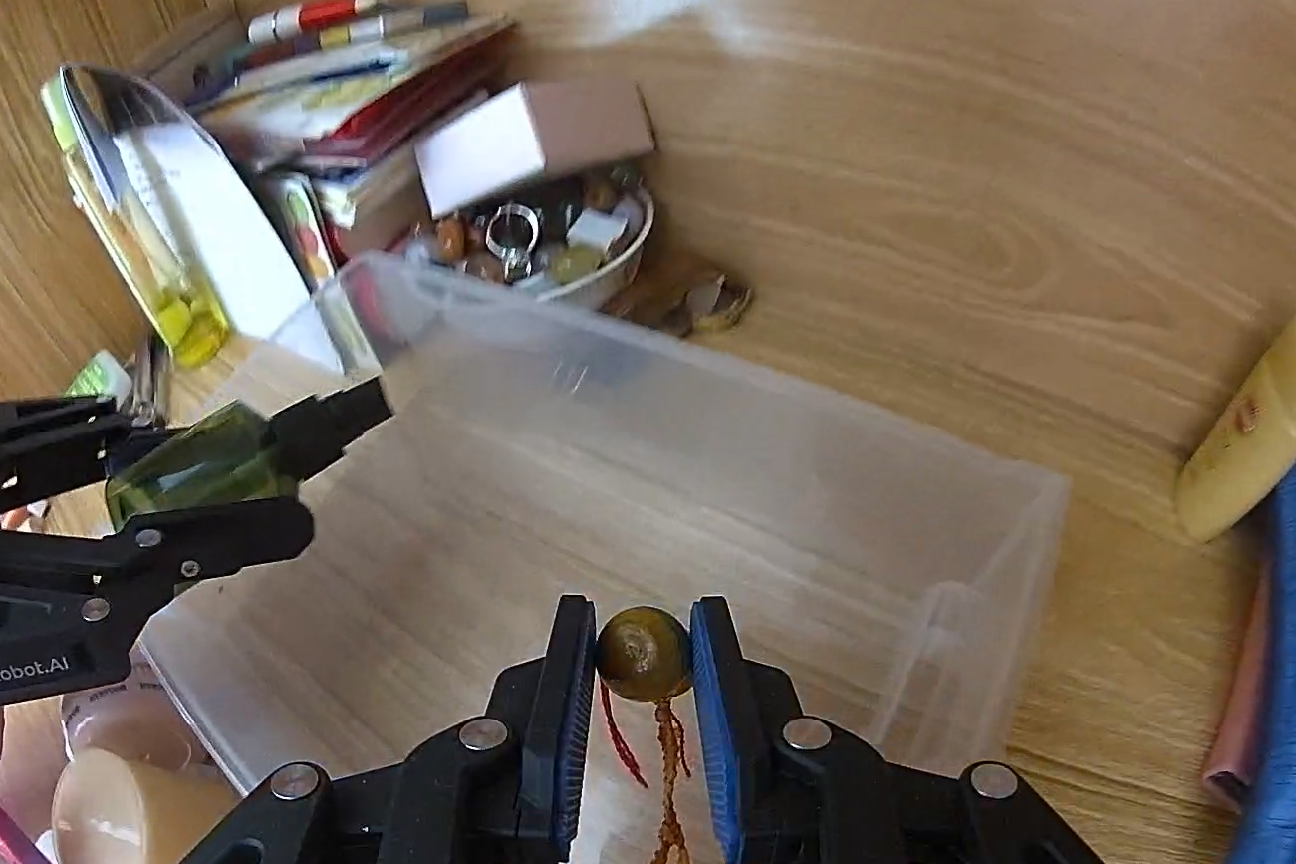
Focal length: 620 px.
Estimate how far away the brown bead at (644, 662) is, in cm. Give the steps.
Physical span ≈ 1.8 cm
Endpoints: (644, 606), (644, 701)
Apparent span = 701 - 606 = 95 px
Depth = focal length * physical span / apparent span = 620 * 1.8 / 95 = 11.7 cm
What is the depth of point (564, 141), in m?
0.202
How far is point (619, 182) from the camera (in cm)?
24.7
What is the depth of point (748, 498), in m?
0.202
